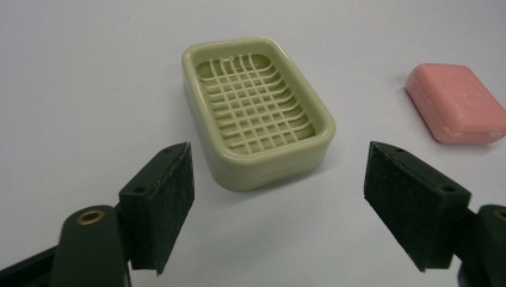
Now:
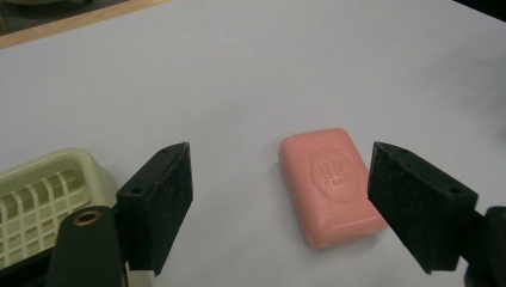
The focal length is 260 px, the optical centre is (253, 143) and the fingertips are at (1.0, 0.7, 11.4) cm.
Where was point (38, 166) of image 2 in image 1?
[241, 44]
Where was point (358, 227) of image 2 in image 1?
[488, 125]
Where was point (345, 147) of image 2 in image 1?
[471, 77]
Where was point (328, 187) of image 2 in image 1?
[463, 97]
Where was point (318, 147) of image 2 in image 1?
[449, 73]
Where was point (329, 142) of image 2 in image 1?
[458, 72]
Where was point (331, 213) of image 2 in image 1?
[466, 113]
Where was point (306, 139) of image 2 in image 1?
[438, 67]
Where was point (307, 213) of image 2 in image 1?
[445, 111]
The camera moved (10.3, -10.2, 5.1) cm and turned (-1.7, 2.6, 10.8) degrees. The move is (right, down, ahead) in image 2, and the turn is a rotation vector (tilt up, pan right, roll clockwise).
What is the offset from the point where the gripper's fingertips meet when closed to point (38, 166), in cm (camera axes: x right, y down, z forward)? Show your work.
In image 1: (241, 44)
Lens distortion: small
Without the rotation = (241, 44) rotated by (1.7, -2.6, -10.8) degrees = (210, 40)
Parallax in x = 210 - 38 = 172 px
Pixels from centre = 210 - 253 = -43 px
Depth = (focal length × move right - pixels from centre × move ahead) / parallax = (260 × 10.3 - (-43) × 5.1) / 172 = (2678 - (-219.3)) / 172 = 2897.3 / 172 = 16.8 cm
Right of the camera = (x - centre x) × depth / focal length = (38 - 253) × 16.8 / 260 = -13.9 cm
Down from the camera = (y - centre y) × depth / focal length = (166 - 143) × 16.8 / 260 = 1.5 cm
From the fingertips = (right, down, depth) - fingertips = (-13.9, 1.5, 16.8) - (1.0, 0.7, 11.4) = (-14.9, 0.8, 5.4) cm
Is that point where the fingertips would close? no
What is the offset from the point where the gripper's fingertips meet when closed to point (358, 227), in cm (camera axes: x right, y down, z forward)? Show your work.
In image 1: (488, 125)
Lens distortion: small
Without the rotation = (488, 125) rotated by (1.7, -2.6, -10.8) degrees = (461, 77)
Parallax in y = 77 - 227 = -150 px
Pixels from centre = 77 - 143 = -66 px
Depth = (focal length × move down - pixels from centre × move ahead) / parallax = (260 × (-10.2) - (-66) × 5.1) / (-150) = (-2652 - (-336.6)) / (-150) = -2315.4 / (-150) = 15.4 cm
Right of the camera = (x - centre x) × depth / focal length = (358 - 253) × 15.4 / 260 = 6.2 cm
Down from the camera = (y - centre y) × depth / focal length = (227 - 143) × 15.4 / 260 = 5.0 cm
From the fingertips = (right, down, depth) - fingertips = (6.2, 5.0, 15.4) - (1.0, 0.7, 11.4) = (5.2, 4.3, 4.0) cm
Is that point where the fingertips would close? no
